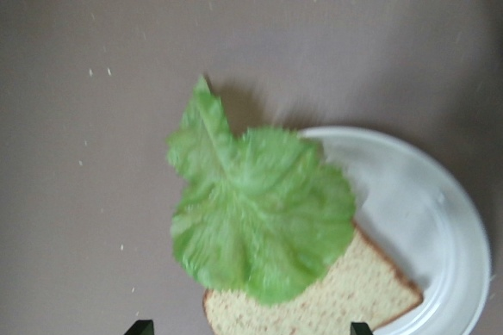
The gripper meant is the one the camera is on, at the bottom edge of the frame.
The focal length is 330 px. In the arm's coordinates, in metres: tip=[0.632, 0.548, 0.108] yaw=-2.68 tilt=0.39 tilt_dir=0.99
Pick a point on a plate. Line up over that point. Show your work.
Plate: at (418, 213)
Going straight down, the gripper lands at: (295, 265)
Offset right in the picture ≈ 0.076 m
Offset up in the picture ≈ 0.034 m
Picture right, in the arm's axes = (cos(yaw), sin(yaw)) = (cos(-2.68), sin(-2.68)) = (-0.895, -0.445)
Picture up, in the arm's axes = (-sin(yaw), cos(yaw)) = (0.445, -0.895)
Move = offset right × picture right + offset up × picture up = 0.076 × (-0.895, -0.445) + 0.034 × (0.445, -0.895) = (-0.053, -0.064) m
Target = tip + move = (0.632, 0.548) + (-0.053, -0.064) = (0.579, 0.484) m
Distance to move = √((-0.053)² + (-0.064)²) = 0.083 m
Lined up to begin with (within 0.02 m)? 0.083 ≥ 0.02, so no
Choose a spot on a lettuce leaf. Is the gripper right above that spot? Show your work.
Lettuce leaf: at (261, 227)
Going straight down, the gripper lands at: (295, 265)
Offset right in the picture ≈ -0.025 m
Offset up in the picture ≈ 0.024 m
Picture right, in the arm's axes = (cos(yaw), sin(yaw)) = (cos(-2.68), sin(-2.68)) = (-0.895, -0.445)
Picture up, in the arm's axes = (-sin(yaw), cos(yaw)) = (0.445, -0.895)
Move = offset right × picture right + offset up × picture up = -0.025 × (-0.895, -0.445) + 0.024 × (0.445, -0.895) = (0.033, -0.010) m
Target = tip + move = (0.632, 0.548) + (0.033, -0.010) = (0.665, 0.538) m
Distance to move = √(0.033² + (-0.010)²) = 0.034 m
Lined up (within 0.02 m)? 0.034 ≥ 0.02, so no
